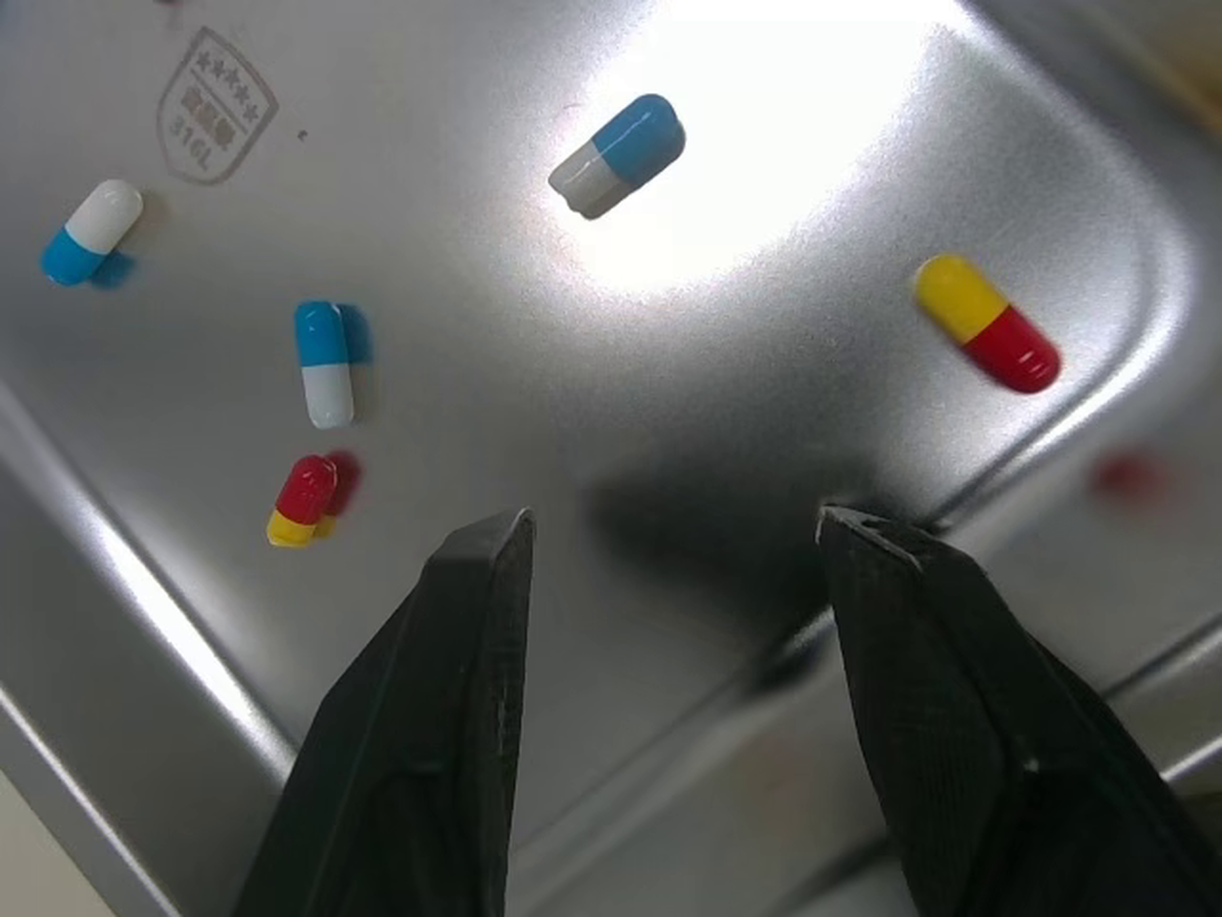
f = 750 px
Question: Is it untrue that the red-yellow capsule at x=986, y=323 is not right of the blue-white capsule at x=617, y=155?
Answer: Yes

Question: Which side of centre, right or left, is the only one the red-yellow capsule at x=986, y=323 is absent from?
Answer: Left

